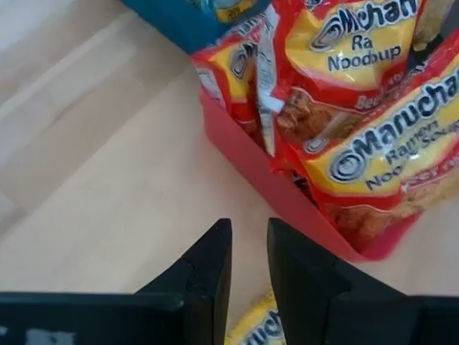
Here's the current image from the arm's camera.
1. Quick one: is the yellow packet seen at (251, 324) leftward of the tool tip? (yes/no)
No.
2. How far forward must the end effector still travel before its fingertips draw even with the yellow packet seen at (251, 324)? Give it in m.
0.066
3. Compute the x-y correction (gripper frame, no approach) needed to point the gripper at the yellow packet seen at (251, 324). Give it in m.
0.012 to the right, then 0.110 down
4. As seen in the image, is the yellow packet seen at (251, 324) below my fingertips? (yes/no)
Yes.
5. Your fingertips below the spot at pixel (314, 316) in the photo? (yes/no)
No.
